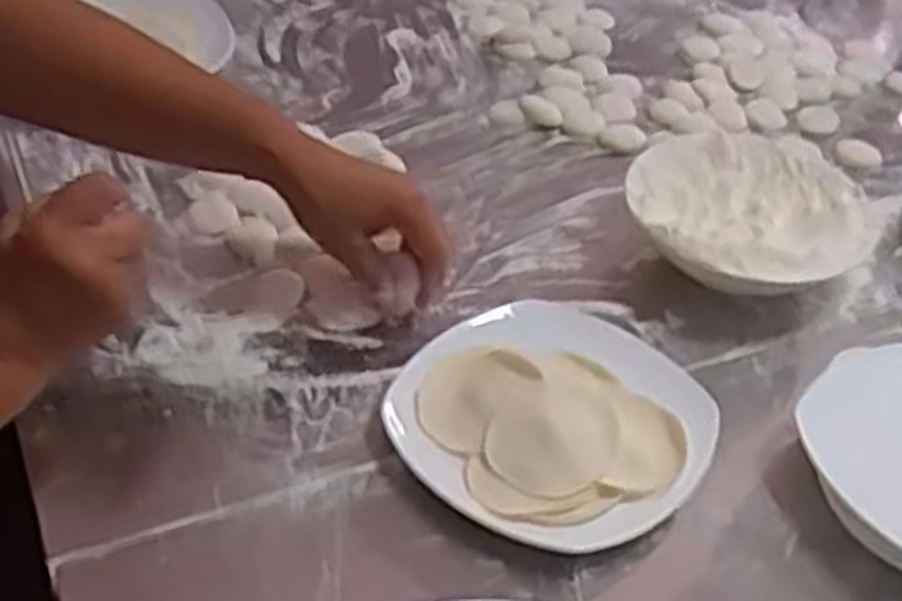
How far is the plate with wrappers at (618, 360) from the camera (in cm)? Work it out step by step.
Edges: (420, 349), (682, 504)
Real span ≈ 18.3 cm
Span in the image = √((682 - 420)² + (504 - 349)²) = 304 px
Focal length ≈ 1110 px
Distance = focal length · real span / span in the image = 1110 · 18.3 / 304 = 66.8 cm
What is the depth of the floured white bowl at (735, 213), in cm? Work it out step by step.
Edges: (629, 211), (871, 211)
Real span ≈ 17.2 cm
Span in the image = 871 - 629 = 242 px
Distance = focal length · real span / span in the image = 1110 · 17.2 / 242 = 78.9 cm
